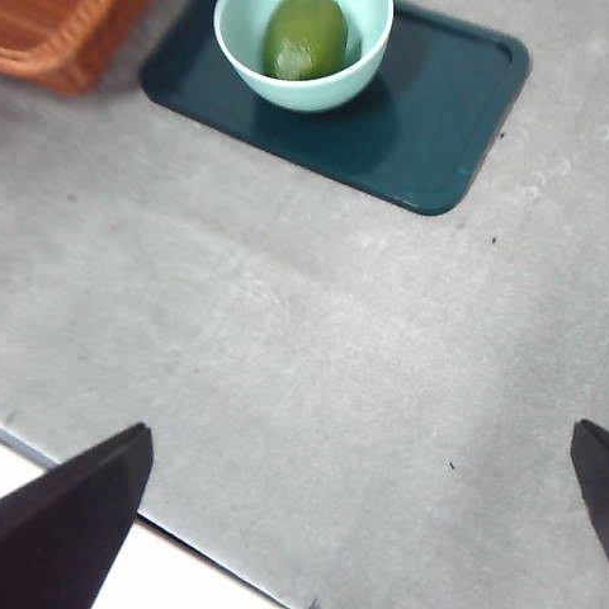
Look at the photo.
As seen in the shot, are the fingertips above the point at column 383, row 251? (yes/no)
No.

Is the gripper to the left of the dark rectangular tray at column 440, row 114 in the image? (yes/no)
yes

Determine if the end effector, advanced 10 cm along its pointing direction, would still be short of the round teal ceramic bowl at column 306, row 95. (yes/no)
yes

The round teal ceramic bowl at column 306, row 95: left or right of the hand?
The side of the gripper that the round teal ceramic bowl at column 306, row 95 is on is the left.

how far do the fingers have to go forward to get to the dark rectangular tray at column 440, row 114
Counting only the direction the gripper points, the dark rectangular tray at column 440, row 114 is ahead of the jaw tips by 341 mm.

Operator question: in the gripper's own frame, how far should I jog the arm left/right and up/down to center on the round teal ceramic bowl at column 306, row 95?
In gripper coordinates, pointing the fingers straight at the round teal ceramic bowl at column 306, row 95 calls for a shift of 37 mm left and 63 mm up.

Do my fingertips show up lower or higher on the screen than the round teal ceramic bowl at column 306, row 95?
In the image, the fingertips appear lower than the round teal ceramic bowl at column 306, row 95.

